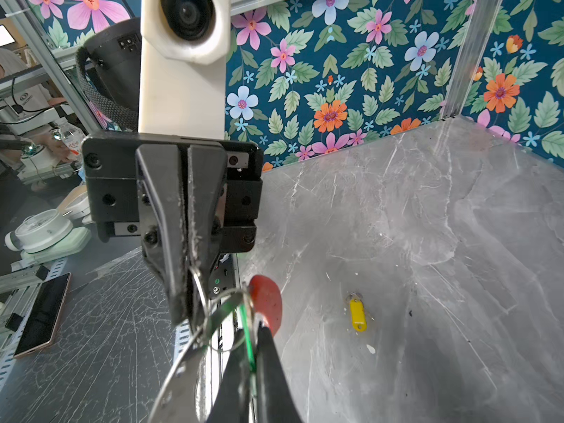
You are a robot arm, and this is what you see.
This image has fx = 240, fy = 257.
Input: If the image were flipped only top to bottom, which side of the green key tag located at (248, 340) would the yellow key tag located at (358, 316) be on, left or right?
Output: right
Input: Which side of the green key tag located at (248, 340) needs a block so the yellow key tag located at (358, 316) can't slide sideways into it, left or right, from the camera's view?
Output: right
